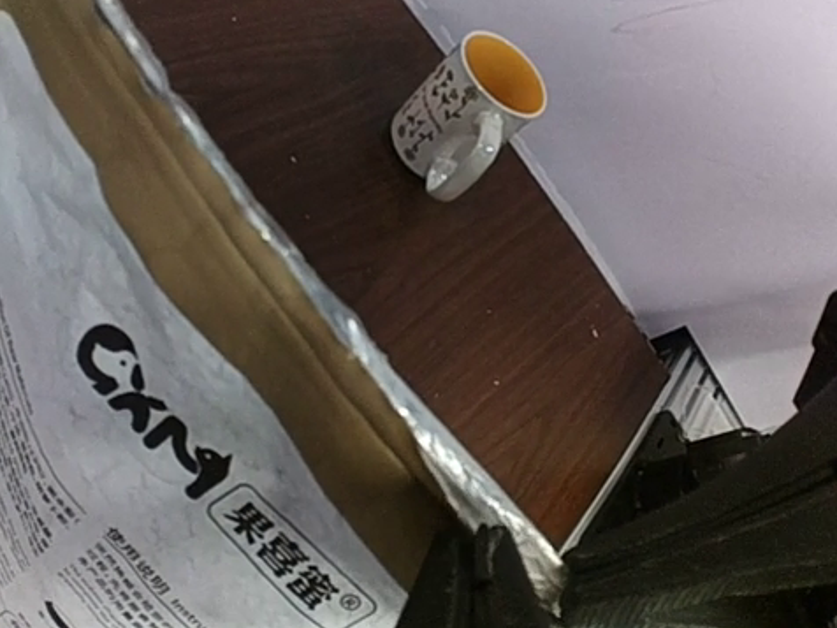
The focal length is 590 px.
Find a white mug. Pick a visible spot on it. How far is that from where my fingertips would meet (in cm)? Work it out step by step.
Where the fingertips would meet: at (471, 553), depth ≈ 9.3 cm
White mug: at (482, 95), depth ≈ 43.8 cm
Forward = object depth − fingertip depth = 43.8 − 9.3 = 34.5 cm
Right of the fingertips ≈ 1.2 cm
Down from the fingertips ≈ -16.7 cm
Straight-line distance = √(forward² + right² + down²) = √(34.5² + 1.2² + (-16.7)²) = 38.3 cm
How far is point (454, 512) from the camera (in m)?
0.09
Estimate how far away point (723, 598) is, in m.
0.10
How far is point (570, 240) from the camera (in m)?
0.62
